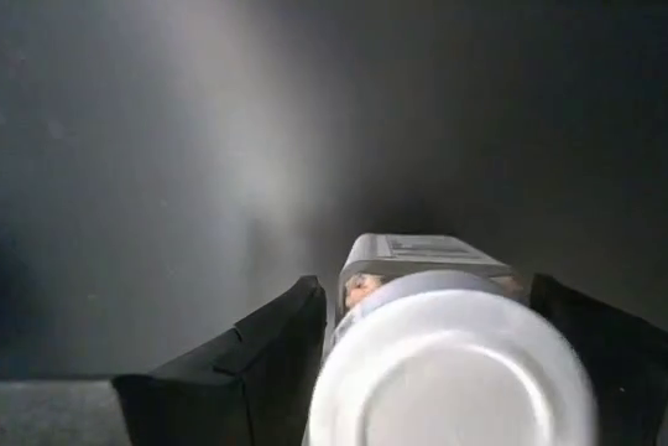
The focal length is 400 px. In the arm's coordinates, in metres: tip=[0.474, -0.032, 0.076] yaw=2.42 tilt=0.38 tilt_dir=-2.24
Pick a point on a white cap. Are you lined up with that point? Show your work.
White cap: pixel (452, 371)
Going straight down, the gripper lands at: (425, 296)
Gap right in the picture ~ 0.000 m
Gap up in the picture ~ -0.005 m
Picture right, in the arm's axes = (cos(yaw), sin(yaw)) = (cos(2.42), sin(2.42)) = (-0.751, 0.661)
Picture up, in the arm's axes = (-sin(yaw), cos(yaw)) = (-0.661, -0.751)
Move = gap right * picture right + gap up * picture up = 0.000 * (-0.751, 0.661) + (-0.005) * (-0.661, -0.751) = (0.003, 0.004) m
Goal = tip + move = (0.474, -0.032) + (0.003, 0.004) = (0.477, -0.028) m
Length of the move = sqrt(0.003**2 + 0.004**2) = 0.005 m
Lined up (within 0.02 m)? 0.005 < 0.02, so yes
